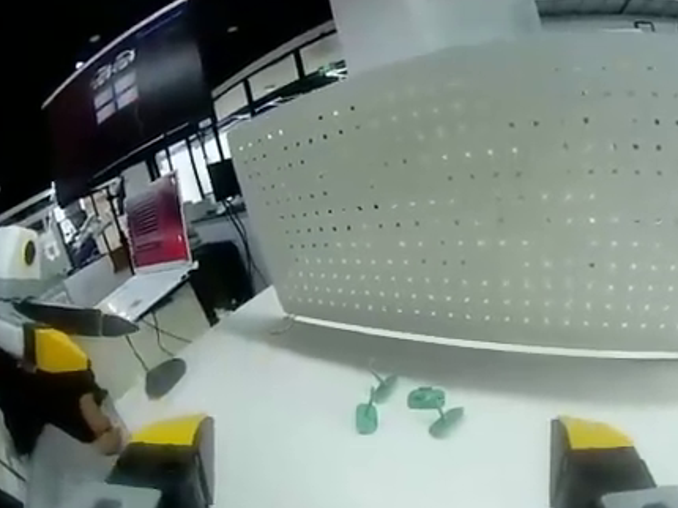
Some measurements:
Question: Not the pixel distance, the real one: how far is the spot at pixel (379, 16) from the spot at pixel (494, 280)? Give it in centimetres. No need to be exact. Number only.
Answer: 290

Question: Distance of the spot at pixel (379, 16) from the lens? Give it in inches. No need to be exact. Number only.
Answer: 93

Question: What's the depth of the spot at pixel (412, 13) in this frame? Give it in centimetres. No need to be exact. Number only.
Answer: 220

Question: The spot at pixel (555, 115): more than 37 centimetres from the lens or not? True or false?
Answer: False.

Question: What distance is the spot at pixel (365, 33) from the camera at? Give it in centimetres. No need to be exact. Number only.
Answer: 250

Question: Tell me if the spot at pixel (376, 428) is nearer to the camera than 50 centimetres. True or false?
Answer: True.

